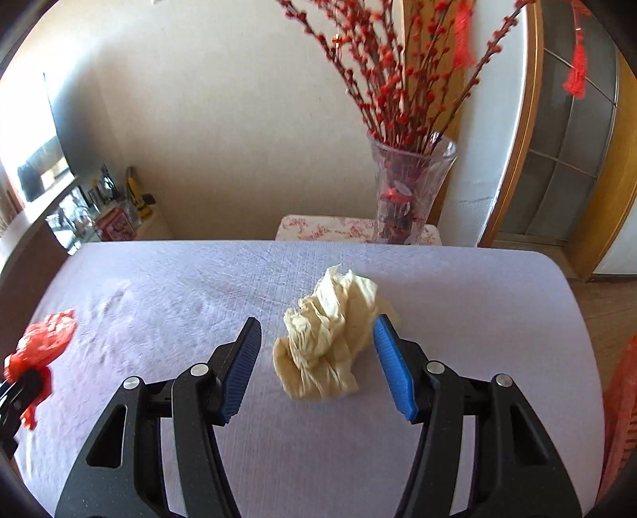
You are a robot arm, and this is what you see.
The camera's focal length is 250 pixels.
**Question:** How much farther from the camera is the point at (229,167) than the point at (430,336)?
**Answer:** Around 0.583 metres

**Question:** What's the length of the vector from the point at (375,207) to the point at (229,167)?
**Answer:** Around 0.498 metres

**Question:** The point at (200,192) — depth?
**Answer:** Around 0.818 metres

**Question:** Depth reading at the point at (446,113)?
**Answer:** Around 0.488 metres

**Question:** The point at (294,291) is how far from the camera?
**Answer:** Around 0.186 metres

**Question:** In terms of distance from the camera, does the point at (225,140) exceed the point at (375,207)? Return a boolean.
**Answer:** False

